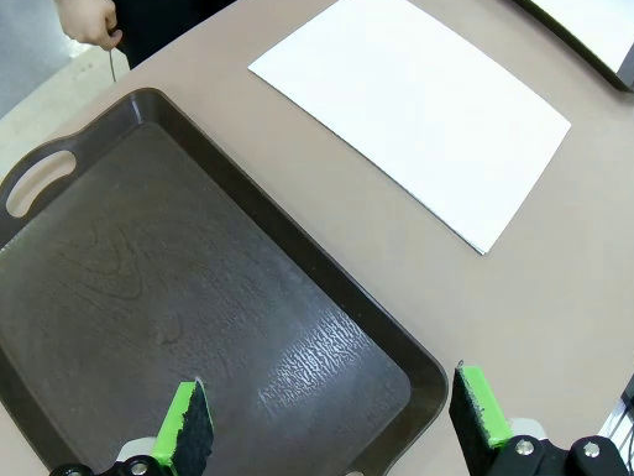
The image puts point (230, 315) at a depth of 35.1 centimeters.
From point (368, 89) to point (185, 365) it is 31.2 centimeters.
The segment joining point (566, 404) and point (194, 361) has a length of 33.4 centimeters.
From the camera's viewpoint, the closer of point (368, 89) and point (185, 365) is point (185, 365).
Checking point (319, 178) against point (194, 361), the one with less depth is point (194, 361).
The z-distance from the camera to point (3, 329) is 32.7 centimeters.
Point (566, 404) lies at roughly 35.1 centimeters from the camera.
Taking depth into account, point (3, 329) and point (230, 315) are 21.5 centimeters apart.
